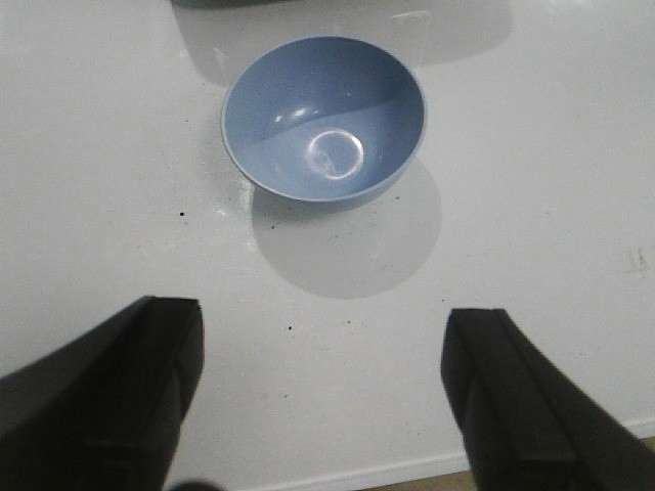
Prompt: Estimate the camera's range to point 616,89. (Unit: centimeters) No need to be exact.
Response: 39

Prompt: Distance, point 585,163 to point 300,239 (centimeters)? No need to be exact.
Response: 21

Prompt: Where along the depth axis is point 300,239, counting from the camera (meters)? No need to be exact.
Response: 0.35

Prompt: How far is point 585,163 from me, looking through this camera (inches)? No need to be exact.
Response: 14

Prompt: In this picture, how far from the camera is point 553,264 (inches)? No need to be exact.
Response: 13

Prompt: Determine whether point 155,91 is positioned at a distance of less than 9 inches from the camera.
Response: no

